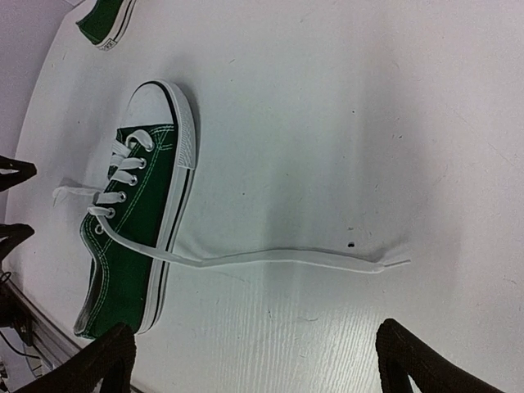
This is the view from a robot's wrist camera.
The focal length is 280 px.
Compared with the jaws, the shoe near (137, 212) is off to the left.
The gripper's remaining advance to be level with the shoe near (137, 212) is 14.3 cm.
